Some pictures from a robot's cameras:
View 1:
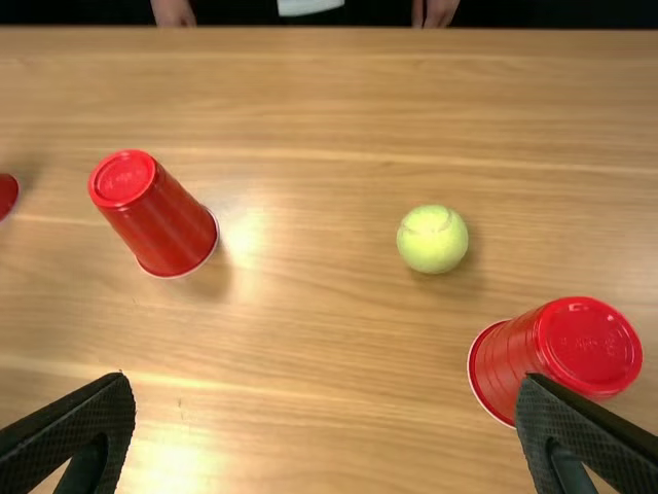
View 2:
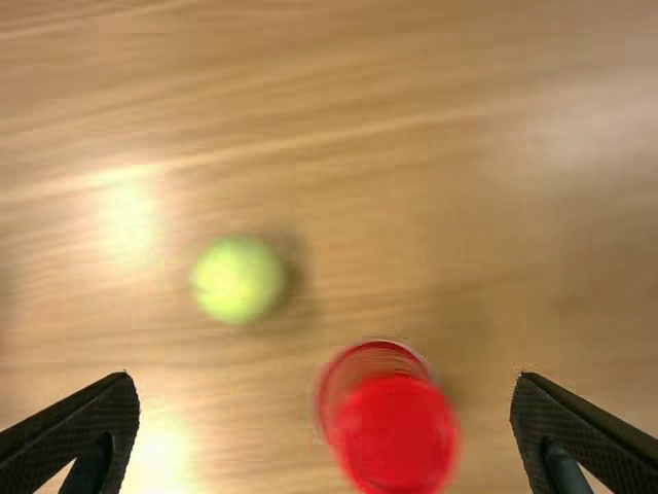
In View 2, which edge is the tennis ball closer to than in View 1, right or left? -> Left
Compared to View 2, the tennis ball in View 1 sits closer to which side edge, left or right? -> Right
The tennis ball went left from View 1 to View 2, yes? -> Yes
